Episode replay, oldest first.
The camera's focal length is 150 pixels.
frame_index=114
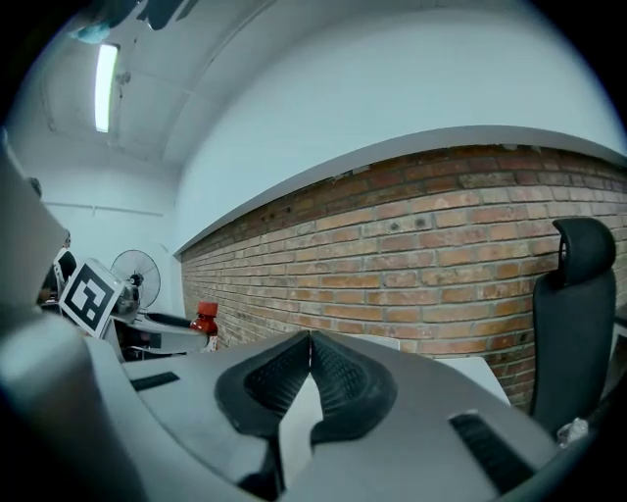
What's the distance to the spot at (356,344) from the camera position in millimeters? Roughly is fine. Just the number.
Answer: 82
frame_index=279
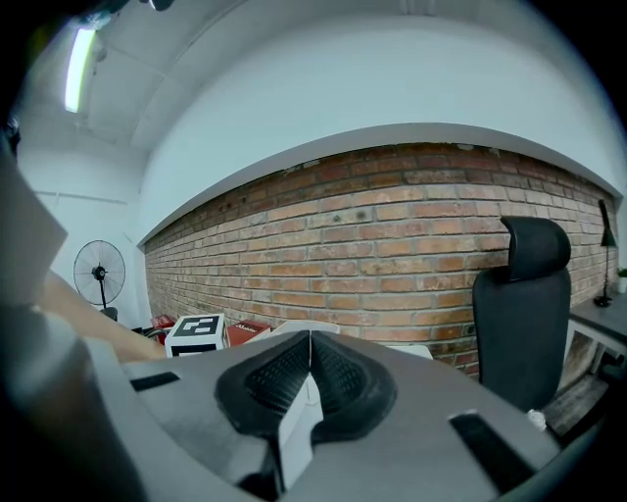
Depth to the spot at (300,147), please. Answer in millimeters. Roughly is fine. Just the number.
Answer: 405
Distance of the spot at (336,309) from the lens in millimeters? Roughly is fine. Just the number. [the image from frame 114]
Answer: 539
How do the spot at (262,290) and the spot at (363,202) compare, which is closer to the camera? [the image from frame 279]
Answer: spot at (363,202)
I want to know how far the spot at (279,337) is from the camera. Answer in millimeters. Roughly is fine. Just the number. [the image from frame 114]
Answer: 92
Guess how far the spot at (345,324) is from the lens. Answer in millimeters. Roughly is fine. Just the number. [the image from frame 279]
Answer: 483
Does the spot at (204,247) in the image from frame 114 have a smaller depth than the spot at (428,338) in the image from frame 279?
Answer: no
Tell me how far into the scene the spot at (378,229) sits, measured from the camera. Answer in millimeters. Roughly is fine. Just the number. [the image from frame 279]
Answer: 448
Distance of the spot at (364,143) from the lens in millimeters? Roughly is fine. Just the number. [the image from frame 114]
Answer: 354
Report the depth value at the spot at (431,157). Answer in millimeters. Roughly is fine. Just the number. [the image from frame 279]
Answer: 371
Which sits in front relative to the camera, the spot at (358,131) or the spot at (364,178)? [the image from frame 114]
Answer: spot at (358,131)
